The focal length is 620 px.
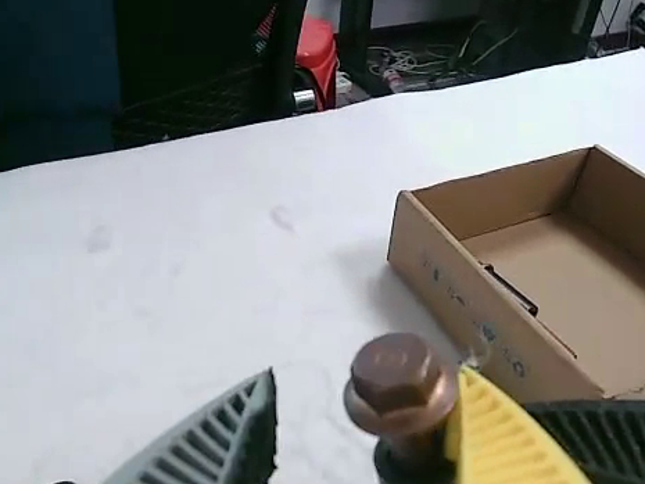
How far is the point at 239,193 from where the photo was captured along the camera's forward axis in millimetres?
430

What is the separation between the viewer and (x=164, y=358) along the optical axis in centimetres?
31.3

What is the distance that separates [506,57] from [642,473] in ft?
8.599

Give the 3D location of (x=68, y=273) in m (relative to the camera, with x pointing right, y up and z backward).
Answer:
(-0.146, -0.018, -0.360)

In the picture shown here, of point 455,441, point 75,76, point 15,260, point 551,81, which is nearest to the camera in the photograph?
point 455,441

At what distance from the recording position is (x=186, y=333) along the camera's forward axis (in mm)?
327

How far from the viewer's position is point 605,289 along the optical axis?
367mm

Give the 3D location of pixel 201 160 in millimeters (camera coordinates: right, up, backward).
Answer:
(-89, 61, -464)

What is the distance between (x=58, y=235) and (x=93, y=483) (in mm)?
180

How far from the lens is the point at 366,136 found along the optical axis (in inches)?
19.70

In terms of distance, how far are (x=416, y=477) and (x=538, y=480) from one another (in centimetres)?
3.3

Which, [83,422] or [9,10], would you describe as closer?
[83,422]

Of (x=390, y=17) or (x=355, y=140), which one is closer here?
(x=355, y=140)

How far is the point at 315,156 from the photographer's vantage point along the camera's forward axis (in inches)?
18.66

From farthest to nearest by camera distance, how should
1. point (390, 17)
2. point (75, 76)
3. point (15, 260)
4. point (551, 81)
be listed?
point (390, 17) → point (551, 81) → point (75, 76) → point (15, 260)

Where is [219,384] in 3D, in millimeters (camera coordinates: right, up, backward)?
(-50, -69, -300)

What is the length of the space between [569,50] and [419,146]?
2245 mm

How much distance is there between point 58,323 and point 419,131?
31.5 centimetres

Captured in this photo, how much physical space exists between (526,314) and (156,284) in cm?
20.1

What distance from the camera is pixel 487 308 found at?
29.3 cm

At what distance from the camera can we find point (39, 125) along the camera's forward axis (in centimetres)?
47.9

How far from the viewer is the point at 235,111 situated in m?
0.804
